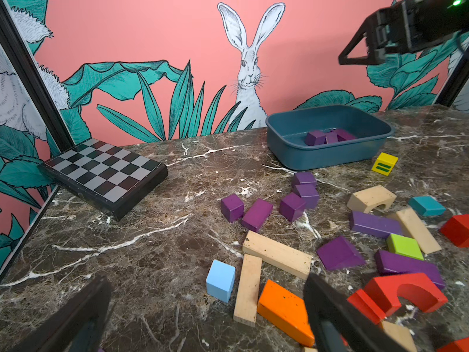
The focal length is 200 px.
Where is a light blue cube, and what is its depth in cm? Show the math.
Location: (221, 272)
Edges: (207, 276), (233, 285)
Size in the image = sqrt((233 - 207)^2 + (285 - 276)^2) = 28 px
Actual size ≈ 3.2 cm
Depth = focal length * actual size / size in the image = 200 * 3.2 / 28 = 22.9 cm
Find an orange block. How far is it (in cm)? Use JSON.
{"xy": [280, 305], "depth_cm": 21.4}
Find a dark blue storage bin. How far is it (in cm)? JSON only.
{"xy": [290, 124], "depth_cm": 52.0}
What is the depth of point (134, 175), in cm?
41.0
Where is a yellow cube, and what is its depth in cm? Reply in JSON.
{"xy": [386, 160], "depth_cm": 39.2}
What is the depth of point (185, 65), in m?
0.517
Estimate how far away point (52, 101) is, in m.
0.513
